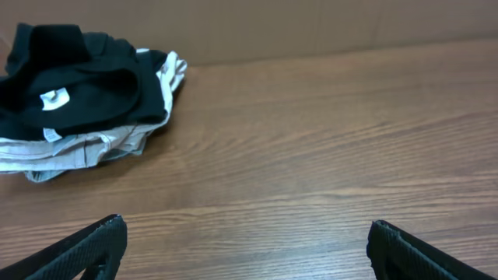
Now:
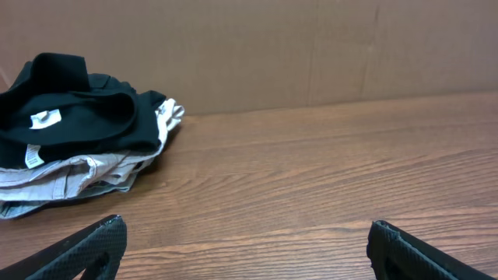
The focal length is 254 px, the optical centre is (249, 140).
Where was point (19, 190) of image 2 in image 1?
[45, 160]
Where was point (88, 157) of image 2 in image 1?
[101, 134]
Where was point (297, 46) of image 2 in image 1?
out of view
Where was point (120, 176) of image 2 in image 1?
[132, 145]
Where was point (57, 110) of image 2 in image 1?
[64, 89]
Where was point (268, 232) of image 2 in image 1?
[268, 197]
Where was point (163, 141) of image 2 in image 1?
[169, 110]
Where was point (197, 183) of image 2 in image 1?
[203, 146]
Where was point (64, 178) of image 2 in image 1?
[82, 149]
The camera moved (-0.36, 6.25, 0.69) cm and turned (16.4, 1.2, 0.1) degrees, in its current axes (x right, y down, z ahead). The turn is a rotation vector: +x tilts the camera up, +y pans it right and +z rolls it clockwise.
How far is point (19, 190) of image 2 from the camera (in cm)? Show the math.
Same point in image 1: (45, 160)
Lens distortion: small
Without the rotation = (45, 160) rotated by (-16.4, -1.2, -0.1) degrees = (22, 239)
Shift in y = 239 − 190 = 49 px
Pixels from centre = 239 − 140 = 99 px
Depth = (focal length × move down − pixels from centre × move ahead) / shift = (254 × 6.25 − 99 × 0.69) / 49 = (1587.5 − 68.31) / 49 = 1519.19 / 49 = 31.0 cm
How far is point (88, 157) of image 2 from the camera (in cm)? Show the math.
Same point in image 1: (101, 134)
Lens distortion: small
Without the rotation = (101, 134) rotated by (-16.4, -1.2, -0.1) degrees = (88, 209)
Shift in y = 209 − 157 = 52 px
Pixels from centre = 209 − 140 = 69 px
Depth = (focal length × move down − pixels from centre × move ahead) / shift = (254 × 6.25 − 69 × 0.69) / 52 = (1587.5 − 47.61) / 52 = 1539.89 / 52 = 29.6 cm
